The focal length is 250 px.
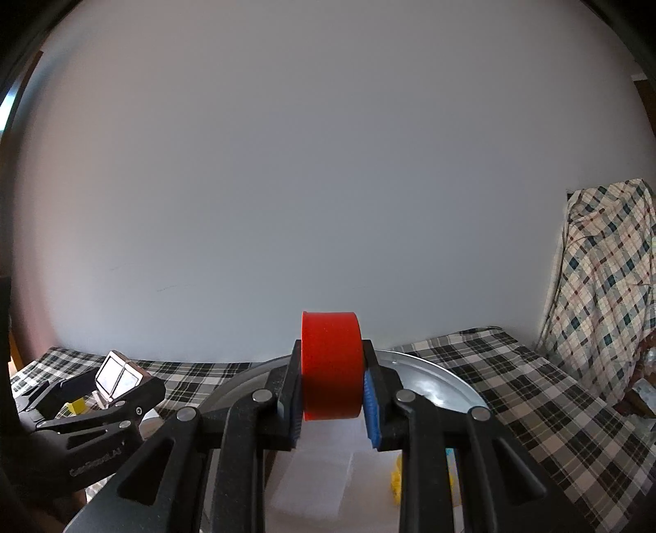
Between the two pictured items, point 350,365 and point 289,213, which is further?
point 289,213

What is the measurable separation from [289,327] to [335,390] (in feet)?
1.024

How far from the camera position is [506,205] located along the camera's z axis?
14.76 inches

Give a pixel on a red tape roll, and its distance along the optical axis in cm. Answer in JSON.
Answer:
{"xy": [331, 365], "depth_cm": 9.3}

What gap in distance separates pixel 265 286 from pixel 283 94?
30.7cm

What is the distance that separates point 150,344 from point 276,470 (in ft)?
1.188

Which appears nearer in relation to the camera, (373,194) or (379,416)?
(379,416)

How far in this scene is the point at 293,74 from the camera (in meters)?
0.293

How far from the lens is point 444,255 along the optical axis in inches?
15.26

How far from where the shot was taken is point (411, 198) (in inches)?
14.26

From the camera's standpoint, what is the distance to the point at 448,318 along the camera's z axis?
415mm

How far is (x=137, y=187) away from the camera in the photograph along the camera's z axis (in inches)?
12.78

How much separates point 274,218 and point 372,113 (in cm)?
22.5

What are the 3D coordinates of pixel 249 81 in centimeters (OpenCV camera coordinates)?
(-12.9, -32.0, 29.1)

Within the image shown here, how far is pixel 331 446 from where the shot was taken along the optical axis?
0.215 metres

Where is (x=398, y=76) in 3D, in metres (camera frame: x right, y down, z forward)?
(0.112, -0.343, 0.304)

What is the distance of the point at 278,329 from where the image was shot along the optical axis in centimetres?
39.3

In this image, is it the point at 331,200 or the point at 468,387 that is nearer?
the point at 468,387
